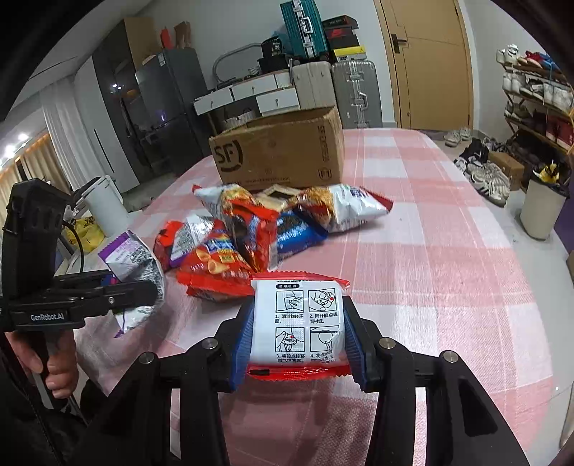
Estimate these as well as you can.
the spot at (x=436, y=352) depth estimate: 11.8 cm
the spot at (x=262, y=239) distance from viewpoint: 16.7 cm
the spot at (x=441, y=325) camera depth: 13.1 cm
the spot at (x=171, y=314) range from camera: 19.5 cm
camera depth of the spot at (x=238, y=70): 153.1 cm
